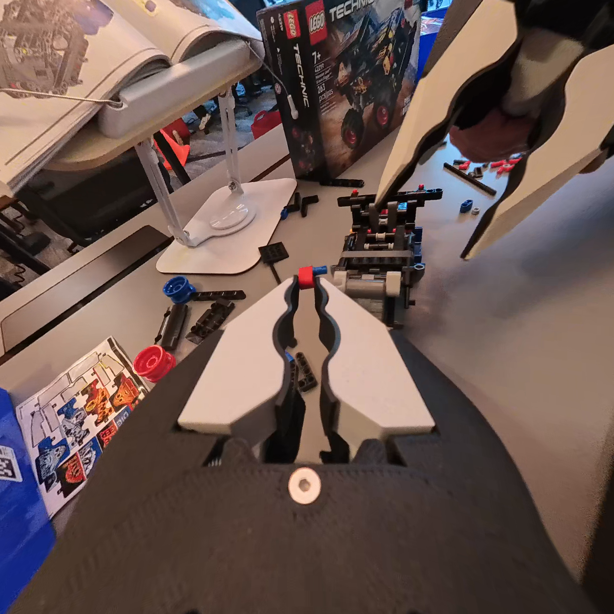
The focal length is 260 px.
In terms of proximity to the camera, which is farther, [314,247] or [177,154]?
[177,154]

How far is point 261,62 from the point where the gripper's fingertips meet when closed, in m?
0.36

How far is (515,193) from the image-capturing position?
0.389 feet

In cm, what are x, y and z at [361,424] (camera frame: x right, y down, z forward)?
(1.4, 3.0, 6.5)

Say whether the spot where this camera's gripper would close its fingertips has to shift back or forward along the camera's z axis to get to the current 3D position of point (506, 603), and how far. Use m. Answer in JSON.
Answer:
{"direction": "back", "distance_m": 0.115}

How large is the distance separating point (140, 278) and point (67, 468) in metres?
0.24

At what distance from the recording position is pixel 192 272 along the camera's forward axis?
339 mm

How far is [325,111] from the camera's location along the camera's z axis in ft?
1.11

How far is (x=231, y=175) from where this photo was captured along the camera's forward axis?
0.42 meters

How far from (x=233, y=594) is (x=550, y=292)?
0.906 feet

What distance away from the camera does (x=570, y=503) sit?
5.35 inches

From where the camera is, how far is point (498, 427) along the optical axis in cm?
16.3

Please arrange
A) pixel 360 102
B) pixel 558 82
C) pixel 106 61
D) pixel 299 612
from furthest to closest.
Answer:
pixel 360 102
pixel 106 61
pixel 558 82
pixel 299 612

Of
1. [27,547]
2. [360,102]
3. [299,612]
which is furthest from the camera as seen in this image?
[360,102]

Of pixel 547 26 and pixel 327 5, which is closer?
pixel 547 26

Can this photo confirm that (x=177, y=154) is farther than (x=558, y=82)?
Yes

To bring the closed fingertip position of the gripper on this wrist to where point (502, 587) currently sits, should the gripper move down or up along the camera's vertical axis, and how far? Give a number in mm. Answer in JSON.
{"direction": "down", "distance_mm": 57}

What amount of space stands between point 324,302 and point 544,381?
0.560ft

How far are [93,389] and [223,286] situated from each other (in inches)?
6.53

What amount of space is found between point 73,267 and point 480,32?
0.58 m

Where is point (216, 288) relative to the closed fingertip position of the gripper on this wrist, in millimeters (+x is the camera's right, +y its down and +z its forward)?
(-111, -7, 162)

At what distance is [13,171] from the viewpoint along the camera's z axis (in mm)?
172

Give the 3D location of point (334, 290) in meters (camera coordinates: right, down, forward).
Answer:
(0.013, -0.008, 0.119)

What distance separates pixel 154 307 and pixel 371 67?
44.3cm

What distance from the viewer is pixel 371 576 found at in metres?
0.04

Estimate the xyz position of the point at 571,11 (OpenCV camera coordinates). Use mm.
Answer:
(118, -132, 115)

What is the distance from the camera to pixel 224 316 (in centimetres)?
27.6
